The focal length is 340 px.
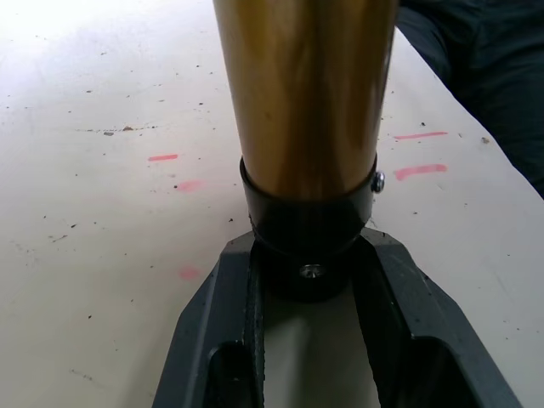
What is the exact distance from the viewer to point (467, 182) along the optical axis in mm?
124

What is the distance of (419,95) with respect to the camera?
0.16 m

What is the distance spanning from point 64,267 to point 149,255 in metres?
0.03

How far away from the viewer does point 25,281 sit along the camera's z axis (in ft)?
0.33

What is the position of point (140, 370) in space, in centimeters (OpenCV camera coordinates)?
(-3.3, 4.2, 8.2)

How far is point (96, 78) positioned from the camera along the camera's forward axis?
173mm

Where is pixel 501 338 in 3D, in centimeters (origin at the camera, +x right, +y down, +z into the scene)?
(6.1, 3.6, 8.7)

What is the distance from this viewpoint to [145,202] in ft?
0.39

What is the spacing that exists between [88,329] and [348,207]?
7.7 cm

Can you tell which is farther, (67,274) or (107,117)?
(107,117)

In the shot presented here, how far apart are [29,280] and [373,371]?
0.10m

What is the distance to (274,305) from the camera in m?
0.09

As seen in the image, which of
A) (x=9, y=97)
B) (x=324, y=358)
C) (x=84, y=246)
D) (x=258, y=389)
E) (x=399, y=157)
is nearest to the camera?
(x=258, y=389)

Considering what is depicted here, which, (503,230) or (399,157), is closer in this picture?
(503,230)

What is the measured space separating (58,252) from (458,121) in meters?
0.17

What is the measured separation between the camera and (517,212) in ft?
0.37

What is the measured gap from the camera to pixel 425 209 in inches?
4.54

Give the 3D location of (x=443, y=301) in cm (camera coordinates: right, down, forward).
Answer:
(3.3, 1.9, 6.4)

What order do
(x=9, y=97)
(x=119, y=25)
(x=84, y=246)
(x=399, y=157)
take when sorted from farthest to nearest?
(x=119, y=25) > (x=9, y=97) > (x=399, y=157) > (x=84, y=246)

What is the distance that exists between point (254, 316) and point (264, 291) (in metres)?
0.03

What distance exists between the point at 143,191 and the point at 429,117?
12.7cm

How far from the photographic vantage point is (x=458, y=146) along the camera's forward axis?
0.14m

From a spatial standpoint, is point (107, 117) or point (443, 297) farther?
point (107, 117)
